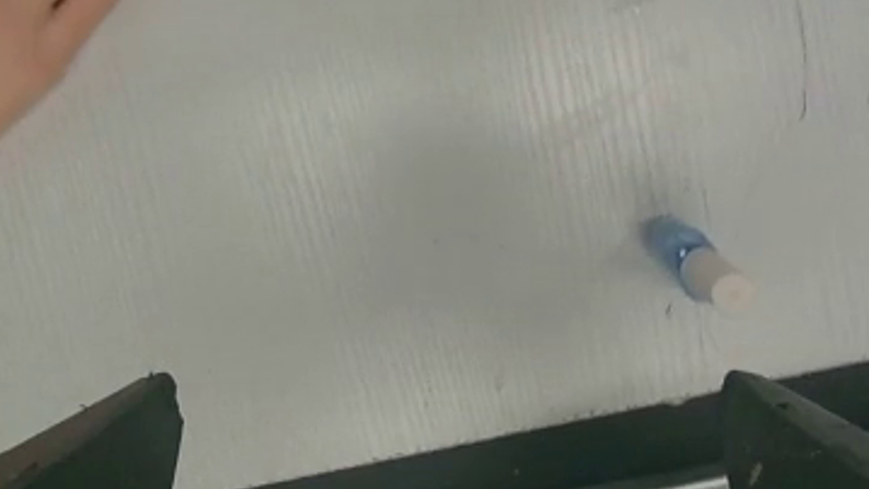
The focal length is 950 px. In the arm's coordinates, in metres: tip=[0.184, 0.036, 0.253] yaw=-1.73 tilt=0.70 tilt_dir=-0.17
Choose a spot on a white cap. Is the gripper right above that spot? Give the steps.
White cap: at (712, 279)
Spot straight below the gripper: (450, 211)
Offset right in the image ≈ 0.097 m
Offset up in the image ≈ -0.020 m
Image right, in the arm's axes = (cos(yaw), sin(yaw)) = (cos(-1.73), sin(-1.73)) = (-0.159, -0.987)
Image up, in the arm's axes = (-sin(yaw), cos(yaw)) = (0.987, -0.159)
Move = offset right × image right + offset up × image up = 0.097 × (-0.159, -0.987) + (-0.020) × (0.987, -0.159) = (-0.035, -0.093) m
Target = tip + move = (0.184, 0.036) + (-0.035, -0.093) = (0.149, -0.057) m
Length of the move = √((-0.035)² + (-0.093)²) = 0.099 m
Lined up (within 0.02 m)? 0.099 ≥ 0.02, so no
